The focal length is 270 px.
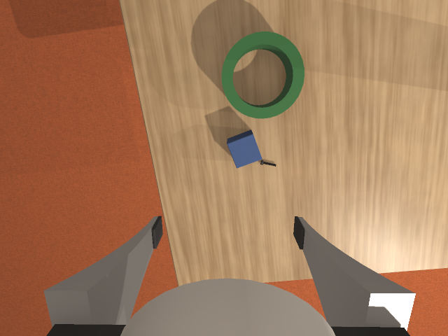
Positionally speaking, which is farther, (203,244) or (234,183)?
(203,244)

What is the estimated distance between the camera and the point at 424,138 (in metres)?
0.41

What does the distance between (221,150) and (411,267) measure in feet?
1.28

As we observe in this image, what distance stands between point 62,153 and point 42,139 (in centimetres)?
12.0

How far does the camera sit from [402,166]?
41.9cm

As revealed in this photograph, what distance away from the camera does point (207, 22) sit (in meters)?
0.37

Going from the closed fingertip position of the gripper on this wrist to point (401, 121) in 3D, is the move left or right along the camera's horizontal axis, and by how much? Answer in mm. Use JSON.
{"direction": "right", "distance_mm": 260}

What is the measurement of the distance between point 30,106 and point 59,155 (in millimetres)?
270

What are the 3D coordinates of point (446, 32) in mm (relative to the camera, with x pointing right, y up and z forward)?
(300, 182, 363)

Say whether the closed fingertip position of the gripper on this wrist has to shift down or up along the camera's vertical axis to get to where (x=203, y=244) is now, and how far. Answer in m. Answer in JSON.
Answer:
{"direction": "down", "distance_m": 0.101}

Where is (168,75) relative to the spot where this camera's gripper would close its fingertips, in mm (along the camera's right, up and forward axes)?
(-83, 165, 237)

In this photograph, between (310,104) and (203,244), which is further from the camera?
(203,244)

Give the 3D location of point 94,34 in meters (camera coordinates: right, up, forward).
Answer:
(-0.599, 0.615, 1.247)

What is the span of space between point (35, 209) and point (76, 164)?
1.260ft

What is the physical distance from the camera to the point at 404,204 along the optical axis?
1.432ft

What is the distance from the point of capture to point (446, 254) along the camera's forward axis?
46.0 centimetres

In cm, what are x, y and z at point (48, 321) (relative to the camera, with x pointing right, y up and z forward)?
(-113.7, -99.6, 175.3)

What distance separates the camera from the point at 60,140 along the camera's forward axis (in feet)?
4.59

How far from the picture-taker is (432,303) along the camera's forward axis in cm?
161.7

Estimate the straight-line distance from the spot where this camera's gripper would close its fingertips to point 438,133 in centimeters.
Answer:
41.1

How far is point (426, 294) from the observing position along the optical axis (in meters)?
1.60

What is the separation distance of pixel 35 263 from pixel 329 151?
1.87m

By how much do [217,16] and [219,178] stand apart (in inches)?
9.17

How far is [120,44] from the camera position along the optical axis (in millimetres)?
1256
